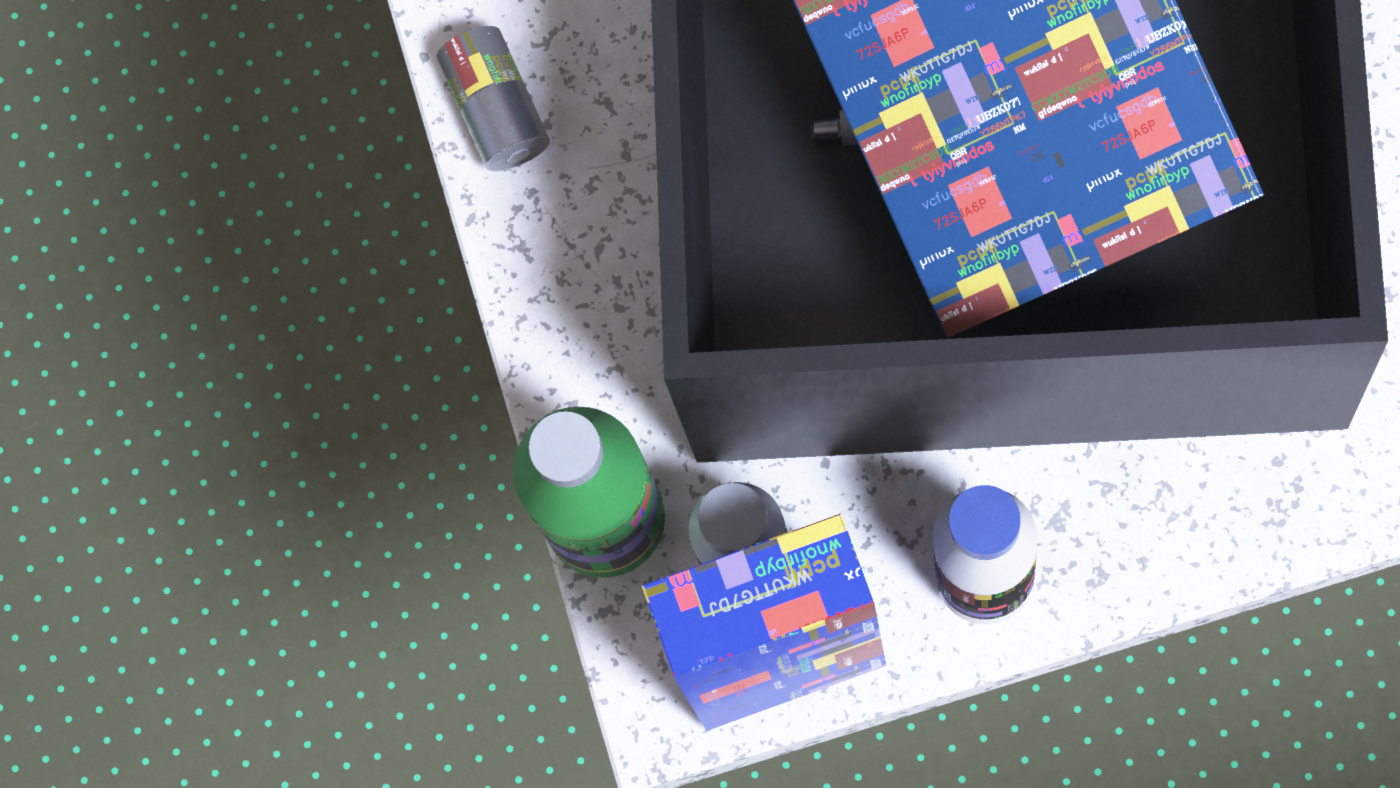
Query: The battery located at (493, 98) — depth? Report lengths in meters. Answer in JSON.
Result: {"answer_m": 1.65}
Query: The box located at (768, 623) — depth? Report lengths in meters. Answer in JSON.
Result: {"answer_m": 1.44}
Query: The surface at (509, 533) — depth? Report lengths in meters. Answer in JSON.
Result: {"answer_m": 2.38}
Query: The bottle located at (589, 491) — depth? Report lengths in meters. Answer in JSON.
Result: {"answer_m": 1.50}
Query: The surface at (286, 249) — depth? Report lengths in meters. Answer in JSON.
Result: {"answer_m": 2.44}
Query: The surface at (905, 374) — depth? Report lengths in meters. Answer in JSON.
Result: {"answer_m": 1.48}
